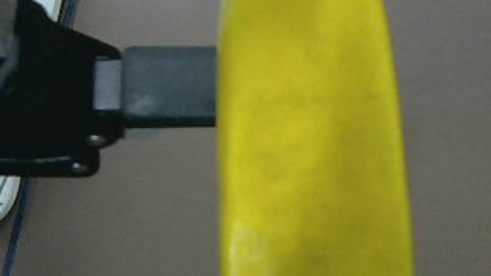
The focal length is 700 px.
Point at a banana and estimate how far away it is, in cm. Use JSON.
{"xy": [316, 263], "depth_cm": 12.0}
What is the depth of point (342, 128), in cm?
12.6
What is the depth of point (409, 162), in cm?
40.8
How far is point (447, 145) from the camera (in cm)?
39.7
